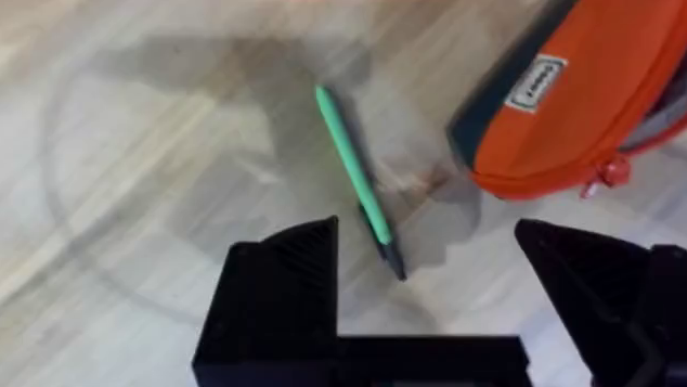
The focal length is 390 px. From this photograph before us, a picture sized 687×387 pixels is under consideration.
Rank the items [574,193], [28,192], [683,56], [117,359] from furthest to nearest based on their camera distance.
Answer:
[574,193]
[117,359]
[28,192]
[683,56]

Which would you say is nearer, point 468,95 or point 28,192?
point 28,192

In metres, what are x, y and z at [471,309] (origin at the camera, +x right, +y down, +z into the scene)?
(0.102, 0.092, 0.312)

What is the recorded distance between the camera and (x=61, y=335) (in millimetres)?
252

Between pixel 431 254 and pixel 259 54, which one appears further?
pixel 431 254

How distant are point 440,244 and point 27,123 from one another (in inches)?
10.89

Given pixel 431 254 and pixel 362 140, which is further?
pixel 431 254

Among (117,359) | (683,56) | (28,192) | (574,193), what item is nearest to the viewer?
(683,56)

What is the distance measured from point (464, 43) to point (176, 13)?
18.6 centimetres

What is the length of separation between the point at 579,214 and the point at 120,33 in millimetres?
348

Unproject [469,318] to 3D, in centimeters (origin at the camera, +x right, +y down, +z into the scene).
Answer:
(10.0, 9.9, 31.3)

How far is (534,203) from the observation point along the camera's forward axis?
0.307m

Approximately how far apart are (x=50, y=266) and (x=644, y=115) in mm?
346

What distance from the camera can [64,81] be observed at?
0.227m

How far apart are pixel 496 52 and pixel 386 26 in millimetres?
83

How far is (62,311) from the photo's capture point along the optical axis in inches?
9.83

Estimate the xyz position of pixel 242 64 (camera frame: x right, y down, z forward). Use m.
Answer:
(-0.063, -0.080, 0.245)

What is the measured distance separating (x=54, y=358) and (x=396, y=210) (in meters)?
0.247

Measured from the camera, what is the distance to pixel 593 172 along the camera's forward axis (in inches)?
8.24

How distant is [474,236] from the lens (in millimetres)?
301

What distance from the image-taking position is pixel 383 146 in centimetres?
27.4

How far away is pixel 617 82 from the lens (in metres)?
0.208

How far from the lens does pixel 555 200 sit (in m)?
0.311
